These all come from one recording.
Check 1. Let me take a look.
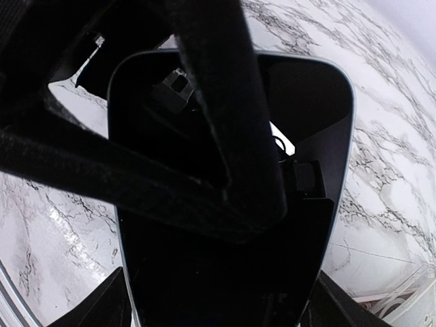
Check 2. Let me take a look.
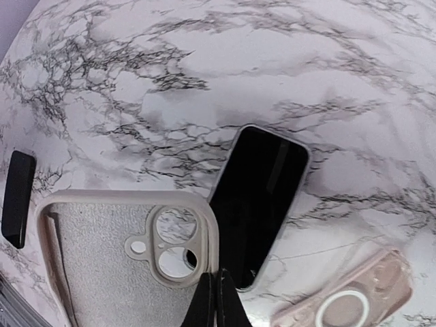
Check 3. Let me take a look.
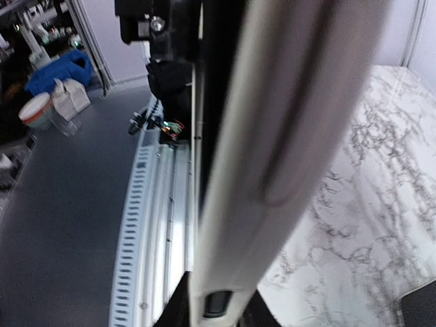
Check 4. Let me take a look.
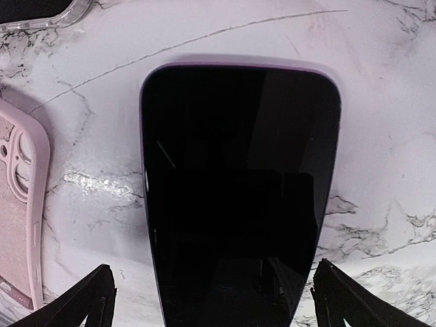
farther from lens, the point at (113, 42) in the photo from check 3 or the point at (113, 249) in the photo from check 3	the point at (113, 42) in the photo from check 3
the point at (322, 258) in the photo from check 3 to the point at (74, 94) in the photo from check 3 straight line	70.2 cm
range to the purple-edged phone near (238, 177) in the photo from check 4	8.6 cm
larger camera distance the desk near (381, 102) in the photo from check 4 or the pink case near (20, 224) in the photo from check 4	the pink case
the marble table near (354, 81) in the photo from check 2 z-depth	21.8 cm
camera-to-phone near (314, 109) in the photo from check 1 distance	6.3 cm
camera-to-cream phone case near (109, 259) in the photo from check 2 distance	10.6 cm
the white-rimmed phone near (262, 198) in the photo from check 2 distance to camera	20.6 cm
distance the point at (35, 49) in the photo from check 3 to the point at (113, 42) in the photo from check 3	69.4 cm
